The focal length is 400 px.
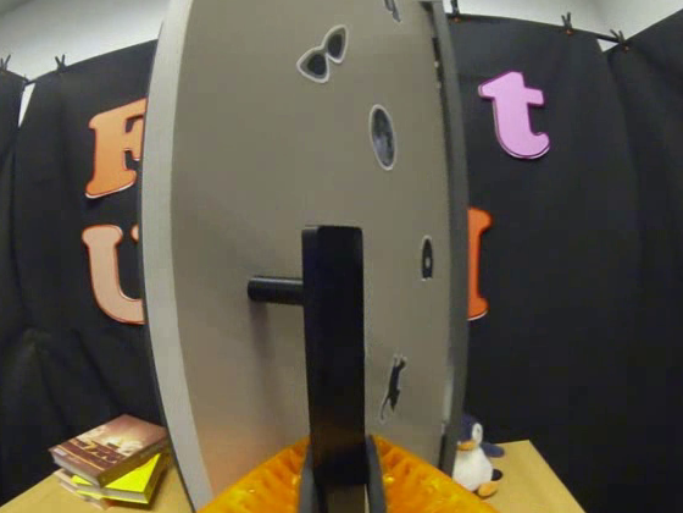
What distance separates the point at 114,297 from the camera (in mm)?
770

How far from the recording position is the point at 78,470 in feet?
1.534

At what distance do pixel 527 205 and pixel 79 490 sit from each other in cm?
104.4

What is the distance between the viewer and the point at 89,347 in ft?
2.578

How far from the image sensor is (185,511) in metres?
0.517

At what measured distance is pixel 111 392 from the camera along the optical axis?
79.1 cm

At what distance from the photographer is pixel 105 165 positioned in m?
0.757

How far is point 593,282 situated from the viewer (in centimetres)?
70.2

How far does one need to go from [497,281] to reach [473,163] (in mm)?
263

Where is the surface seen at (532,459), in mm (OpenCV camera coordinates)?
(372, 448, 617)

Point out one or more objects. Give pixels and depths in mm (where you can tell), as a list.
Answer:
- small penguin toy [477, 457]: 526 mm
- grey shoe cabinet door [261, 222]
- short post [275, 291]

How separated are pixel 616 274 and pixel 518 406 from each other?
0.379m

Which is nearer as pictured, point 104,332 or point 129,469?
point 129,469

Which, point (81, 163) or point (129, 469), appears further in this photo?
point (81, 163)

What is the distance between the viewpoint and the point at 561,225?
70.7 cm

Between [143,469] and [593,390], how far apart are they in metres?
0.920

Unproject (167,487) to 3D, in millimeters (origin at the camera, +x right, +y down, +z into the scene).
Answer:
(-329, 491, 577)
